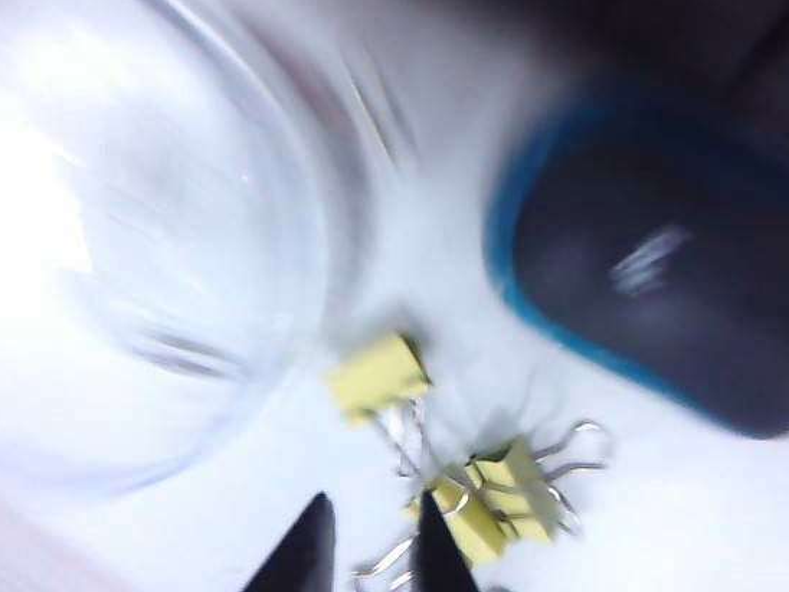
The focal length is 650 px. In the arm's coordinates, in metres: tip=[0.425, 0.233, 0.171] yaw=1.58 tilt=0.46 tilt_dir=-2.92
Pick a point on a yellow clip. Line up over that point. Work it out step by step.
Yellow clip: at (385, 376)
Where the gripper would land: (441, 355)
Gap right in the picture ≈ -0.015 m
Gap up in the picture ≈ -0.006 m
Picture right, in the arm's axes = (cos(yaw), sin(yaw)) = (cos(1.58), sin(1.58)) = (-0.009, 1.000)
Picture up, in the arm's axes = (-sin(yaw), cos(yaw)) = (-1.000, -0.009)
Move = gap right * picture right + gap up * picture up = -0.015 * (-0.009, 1.000) + (-0.006) * (-1.000, -0.009) = (0.006, -0.015) m
Goal = tip + move = (0.425, 0.233) + (0.006, -0.015) = (0.431, 0.218) m
Length of the move = sqrt(0.006^2 + (-0.015)^2) = 0.016 m
Already lined up (within 0.02 m)? 0.016 < 0.02, so yes
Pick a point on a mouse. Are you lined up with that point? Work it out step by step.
Mouse: at (683, 261)
Where the gripper would land: (441, 355)
Gap right in the picture ≈ 0.050 m
Gap up in the picture ≈ 0.032 m
Picture right, in the arm's axes = (cos(yaw), sin(yaw)) = (cos(1.58), sin(1.58)) = (-0.009, 1.000)
Picture up, in the arm's axes = (-sin(yaw), cos(yaw)) = (-1.000, -0.009)
Move = gap right * picture right + gap up * picture up = 0.050 * (-0.009, 1.000) + 0.032 * (-1.000, -0.009) = (-0.032, 0.050) m
Goal = tip + move = (0.425, 0.233) + (-0.032, 0.050) = (0.393, 0.283) m
Length of the move = sqrt((-0.032)^2 + 0.050^2) = 0.059 m
Lined up (within 0.02 m)? 0.059 >= 0.02, so no
